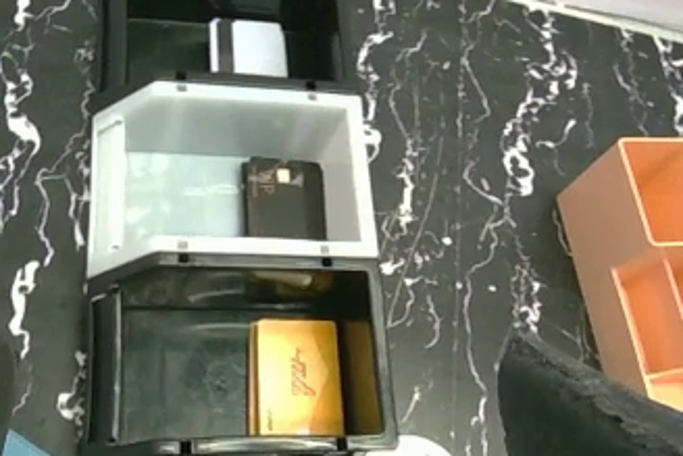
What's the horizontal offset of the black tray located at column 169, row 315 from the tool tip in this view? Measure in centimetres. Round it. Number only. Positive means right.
-6

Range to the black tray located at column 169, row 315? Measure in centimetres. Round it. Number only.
55

